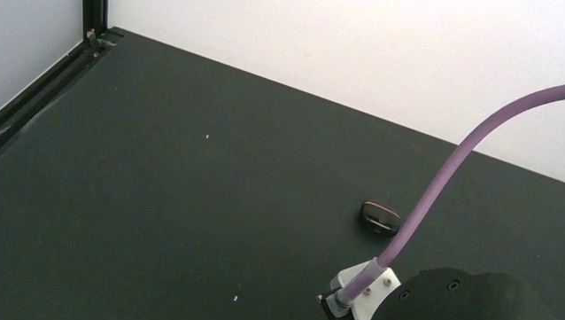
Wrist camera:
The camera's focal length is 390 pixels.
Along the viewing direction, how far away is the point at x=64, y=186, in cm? 40.4
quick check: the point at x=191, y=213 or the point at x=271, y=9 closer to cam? point at x=191, y=213
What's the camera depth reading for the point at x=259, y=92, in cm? 63.6
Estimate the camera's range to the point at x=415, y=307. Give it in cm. 16.7
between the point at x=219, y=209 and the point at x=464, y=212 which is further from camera point at x=464, y=212
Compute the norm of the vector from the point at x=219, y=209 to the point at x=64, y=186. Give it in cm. 16.0
